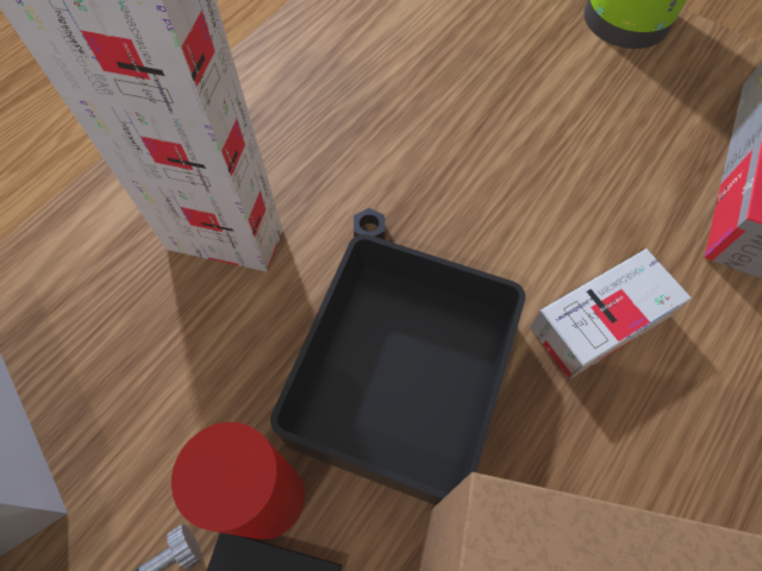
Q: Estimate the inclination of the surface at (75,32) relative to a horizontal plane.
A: around 90°
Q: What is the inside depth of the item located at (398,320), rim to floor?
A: around 0.03 m
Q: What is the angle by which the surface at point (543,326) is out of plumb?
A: around 0°
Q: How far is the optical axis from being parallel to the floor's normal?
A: around 26°
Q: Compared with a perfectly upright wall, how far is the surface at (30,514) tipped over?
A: around 0°
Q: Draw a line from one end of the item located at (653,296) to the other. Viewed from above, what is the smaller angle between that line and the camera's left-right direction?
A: around 30°
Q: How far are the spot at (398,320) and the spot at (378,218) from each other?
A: around 0.07 m
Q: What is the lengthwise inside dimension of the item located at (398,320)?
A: around 0.11 m
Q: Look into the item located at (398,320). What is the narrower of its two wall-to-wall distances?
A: around 0.09 m
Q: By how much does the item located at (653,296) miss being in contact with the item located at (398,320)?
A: around 0.01 m
